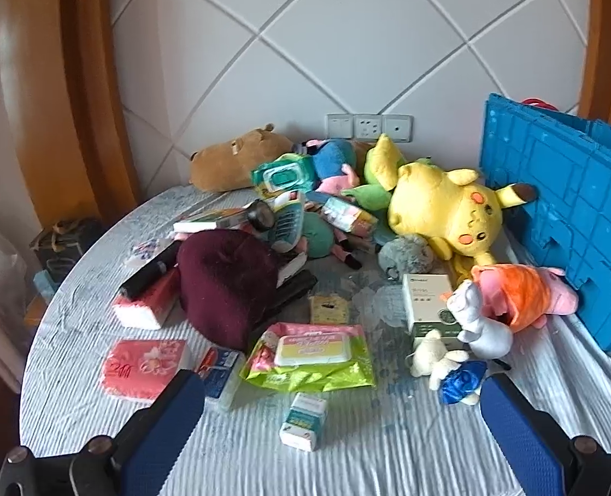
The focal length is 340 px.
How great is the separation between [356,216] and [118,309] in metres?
0.444

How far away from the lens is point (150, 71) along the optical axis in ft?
2.745

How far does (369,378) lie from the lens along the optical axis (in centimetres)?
37.9

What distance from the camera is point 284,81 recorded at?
87.6 centimetres

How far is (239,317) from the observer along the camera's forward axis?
1.468 ft

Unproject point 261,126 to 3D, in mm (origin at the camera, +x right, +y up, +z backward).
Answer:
(-135, 361, -951)

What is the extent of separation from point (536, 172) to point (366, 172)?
1.247 feet

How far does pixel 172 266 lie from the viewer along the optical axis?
0.566m

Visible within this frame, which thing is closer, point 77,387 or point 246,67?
point 77,387

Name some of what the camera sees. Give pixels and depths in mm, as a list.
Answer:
- wipes pack (310,356): 395 mm

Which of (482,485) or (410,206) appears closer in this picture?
(482,485)

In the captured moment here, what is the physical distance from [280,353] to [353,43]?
828mm

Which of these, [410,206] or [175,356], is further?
[410,206]

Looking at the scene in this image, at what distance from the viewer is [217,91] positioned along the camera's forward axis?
0.888 meters

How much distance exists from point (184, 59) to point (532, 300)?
1024 millimetres

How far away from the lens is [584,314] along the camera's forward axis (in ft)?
1.412

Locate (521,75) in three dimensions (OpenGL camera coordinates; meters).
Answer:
(0.660, 0.575, -0.801)

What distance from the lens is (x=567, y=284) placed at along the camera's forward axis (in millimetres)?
451
